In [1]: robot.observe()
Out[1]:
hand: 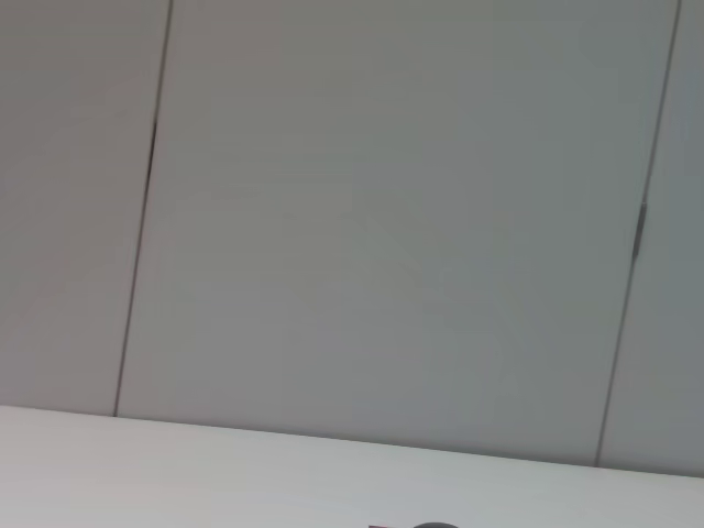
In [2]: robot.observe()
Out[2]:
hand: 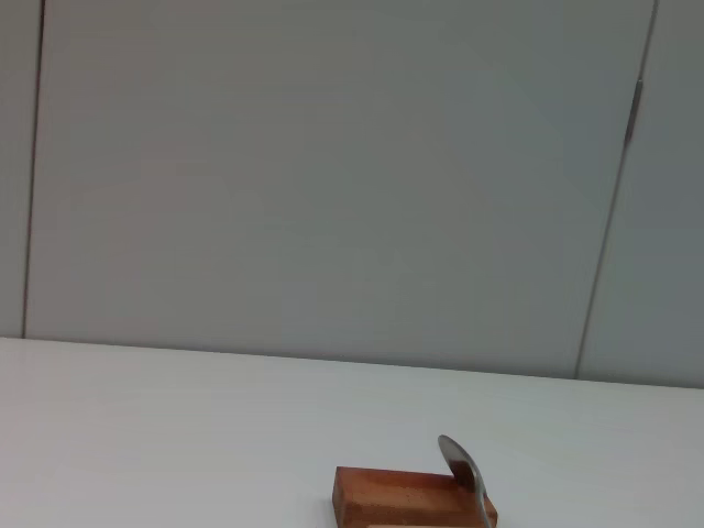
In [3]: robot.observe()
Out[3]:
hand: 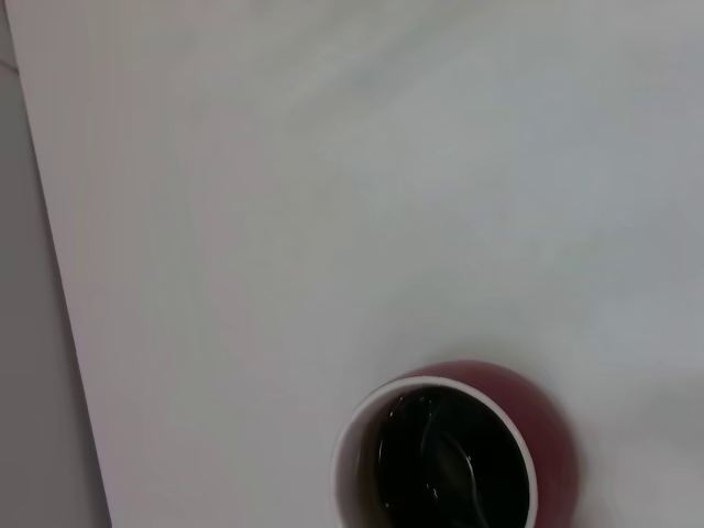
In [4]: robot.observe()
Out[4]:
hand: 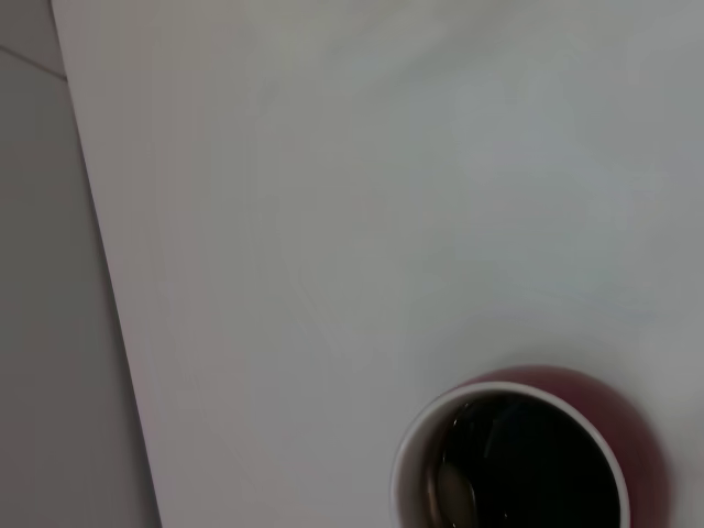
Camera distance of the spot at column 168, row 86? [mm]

The camera is 423 mm from the spot at column 168, row 86.

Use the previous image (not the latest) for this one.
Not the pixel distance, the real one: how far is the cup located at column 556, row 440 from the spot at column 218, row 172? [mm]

About 233 mm.

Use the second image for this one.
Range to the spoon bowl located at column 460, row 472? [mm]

It's about 272 mm away.

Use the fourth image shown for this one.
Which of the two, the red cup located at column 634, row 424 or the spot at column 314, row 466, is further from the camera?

The spot at column 314, row 466 lies farther out.

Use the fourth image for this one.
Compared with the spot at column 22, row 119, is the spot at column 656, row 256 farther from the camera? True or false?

False

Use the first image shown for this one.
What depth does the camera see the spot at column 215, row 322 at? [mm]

About 518 mm.

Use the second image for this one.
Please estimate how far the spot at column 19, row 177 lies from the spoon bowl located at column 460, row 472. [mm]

Around 310 mm, point to point.

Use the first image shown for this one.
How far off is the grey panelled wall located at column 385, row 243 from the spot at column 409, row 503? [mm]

Just about 195 mm.

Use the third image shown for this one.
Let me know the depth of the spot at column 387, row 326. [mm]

That's 328 mm.

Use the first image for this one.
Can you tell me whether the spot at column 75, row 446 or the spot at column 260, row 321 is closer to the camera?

Should be the spot at column 75, row 446.

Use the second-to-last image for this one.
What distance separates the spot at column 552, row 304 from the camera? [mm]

Roughly 290 mm from the viewpoint.

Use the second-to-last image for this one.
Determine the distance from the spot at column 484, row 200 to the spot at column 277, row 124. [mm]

Just about 129 mm.

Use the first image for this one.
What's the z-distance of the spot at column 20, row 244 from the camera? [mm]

The spot at column 20, row 244 sits about 490 mm away.

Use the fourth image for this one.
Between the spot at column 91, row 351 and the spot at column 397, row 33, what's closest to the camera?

The spot at column 397, row 33, it seems.

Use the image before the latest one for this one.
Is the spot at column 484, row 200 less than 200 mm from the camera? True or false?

False

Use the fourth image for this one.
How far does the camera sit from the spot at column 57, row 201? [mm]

About 429 mm.

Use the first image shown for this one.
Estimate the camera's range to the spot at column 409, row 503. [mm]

That's 425 mm.

